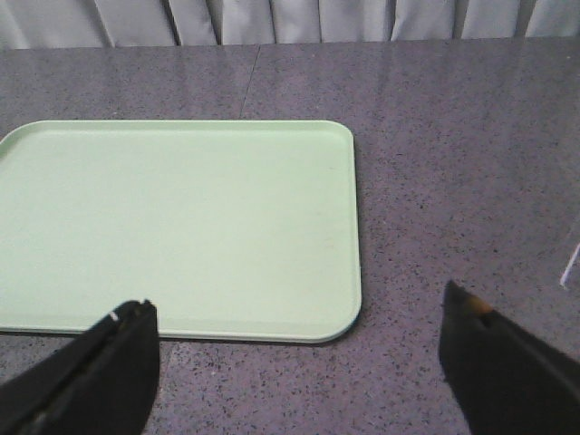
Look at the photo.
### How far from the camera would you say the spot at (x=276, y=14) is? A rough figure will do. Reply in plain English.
The scene depth at the spot at (x=276, y=14) is 660 mm.

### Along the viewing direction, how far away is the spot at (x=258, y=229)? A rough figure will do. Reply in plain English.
From the lens, the spot at (x=258, y=229) is about 381 mm away.

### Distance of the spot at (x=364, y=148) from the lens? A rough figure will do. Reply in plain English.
Relative to the camera, the spot at (x=364, y=148) sits at a depth of 465 mm.

